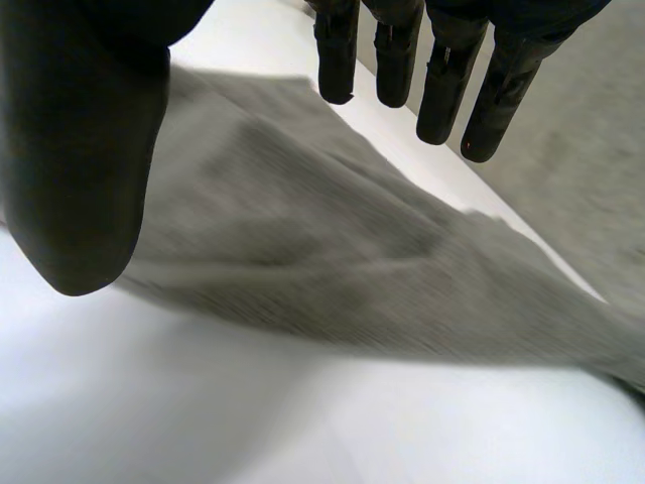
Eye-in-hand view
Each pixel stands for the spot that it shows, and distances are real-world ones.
What's the distance between the spot at pixel (415, 141) and the spot at pixel (411, 122)? Use a full sentence.
The spot at pixel (411, 122) lies at a distance from the spot at pixel (415, 141) of about 9.3 centimeters.
Find the depth of the spot at pixel (604, 124). Tell me briefly.
The depth of the spot at pixel (604, 124) is 54.1 centimeters.
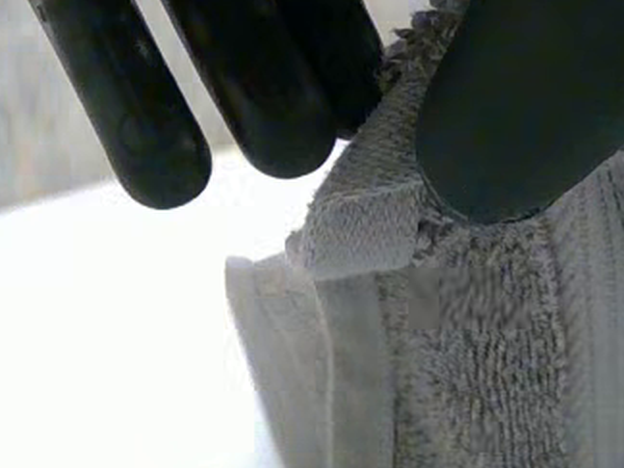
What's the distance between the spot at pixel (27, 243) and the spot at pixel (16, 326)? Use a full sentence.
The spot at pixel (16, 326) lies at a distance from the spot at pixel (27, 243) of about 13.8 centimeters.
Find the depth of the spot at pixel (16, 326). Tell me briefly.
The depth of the spot at pixel (16, 326) is 41.4 centimeters.
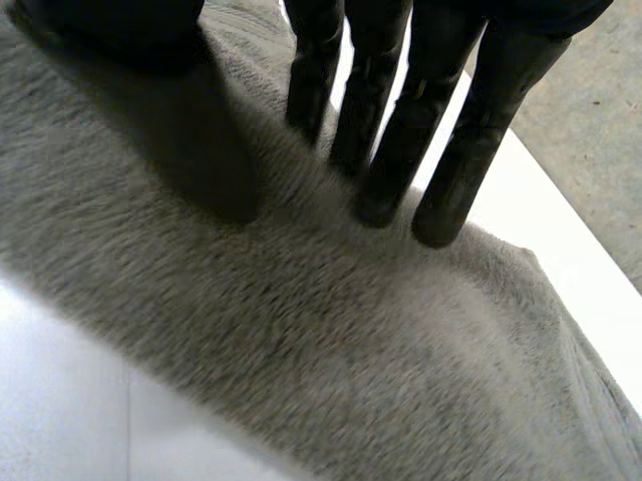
What's the distance between the spot at pixel (563, 221) and the spot at pixel (510, 181)? Use a full sentence.
The spot at pixel (510, 181) lies at a distance from the spot at pixel (563, 221) of about 9.1 centimeters.
Find the depth of the spot at pixel (551, 207). Tell me briefly.
The depth of the spot at pixel (551, 207) is 46.8 centimeters.
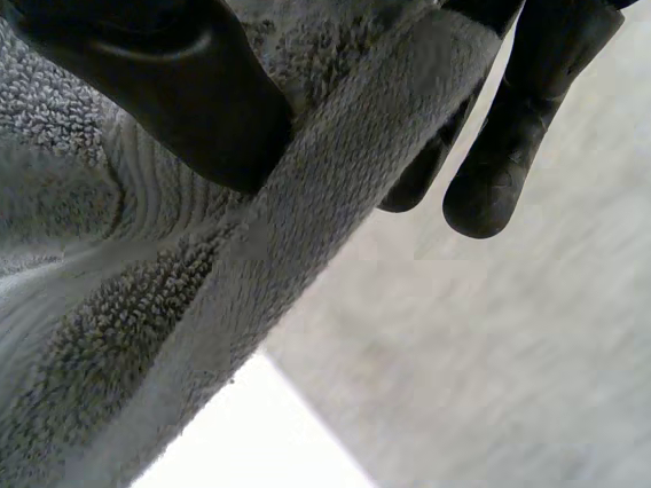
What's the distance between the spot at pixel (532, 219) and the spot at pixel (486, 372)? Use a full sentence.
The spot at pixel (486, 372) lies at a distance from the spot at pixel (532, 219) of about 23.6 centimeters.
Find the depth of the spot at pixel (539, 337). Tell me briefly.
The depth of the spot at pixel (539, 337) is 63.1 centimeters.
